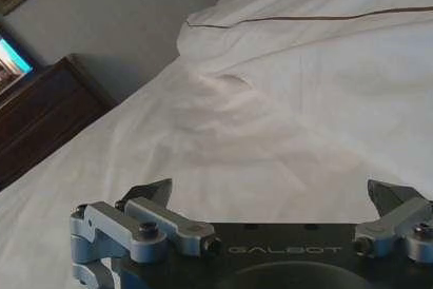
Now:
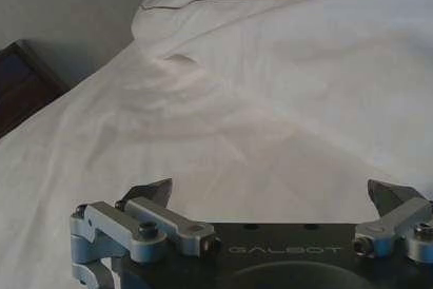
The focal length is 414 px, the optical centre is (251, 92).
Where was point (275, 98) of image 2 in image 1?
[339, 128]
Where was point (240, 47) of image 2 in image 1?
[299, 74]
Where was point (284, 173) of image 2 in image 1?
[352, 208]
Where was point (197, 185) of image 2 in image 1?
[258, 213]
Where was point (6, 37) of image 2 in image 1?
[57, 52]
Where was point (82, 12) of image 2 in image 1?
[127, 26]
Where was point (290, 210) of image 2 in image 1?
hidden
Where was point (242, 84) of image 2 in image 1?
[301, 111]
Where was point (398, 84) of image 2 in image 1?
out of view
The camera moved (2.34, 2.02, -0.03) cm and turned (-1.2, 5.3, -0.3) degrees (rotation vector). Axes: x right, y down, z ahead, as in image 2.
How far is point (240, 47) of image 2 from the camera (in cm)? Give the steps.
Same point in image 1: (299, 74)
Lens distortion: small
Without the rotation = (299, 74) rotated by (1.2, -5.3, 0.3) degrees = (261, 66)
Disparity in x = 261 - 240 = 21 px
Pixels from centre = 261 - 251 = 10 px
Depth = (focal length · move right - pixels from centre · move ahead) / disparity = (414 · 2.34 - 10 · (-0.03)) / 21 = (968.76 - (-0.3)) / 21 = 969.06 / 21 = 46.1 cm
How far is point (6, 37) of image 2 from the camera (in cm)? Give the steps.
Same point in image 1: (57, 52)
Lens distortion: small
Without the rotation = (57, 52) rotated by (1.2, -5.3, 0.3) degrees = (8, 40)
Disparity in y = 40 - 37 = 3 px, too small to triangulate
Depth ≈ 300.4 cm
